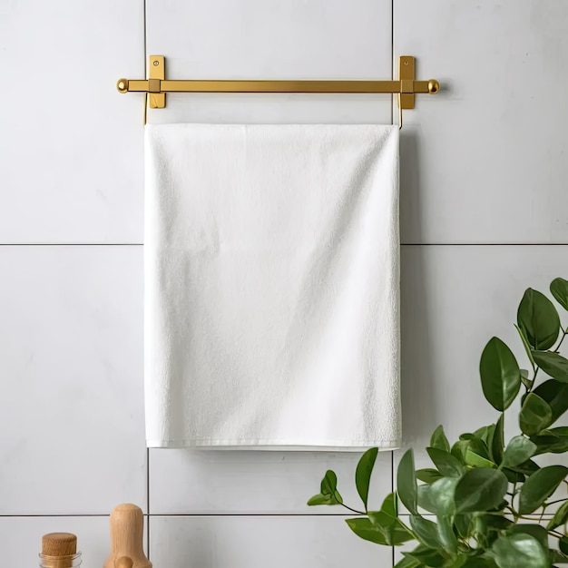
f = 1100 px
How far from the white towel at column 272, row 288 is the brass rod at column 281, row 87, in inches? 12.5 in
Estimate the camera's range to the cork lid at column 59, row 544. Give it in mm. 1629 mm
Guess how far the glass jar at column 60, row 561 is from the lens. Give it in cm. 163.0 cm
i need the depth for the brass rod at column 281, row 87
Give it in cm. 173.4 cm
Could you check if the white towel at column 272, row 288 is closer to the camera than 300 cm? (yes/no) yes
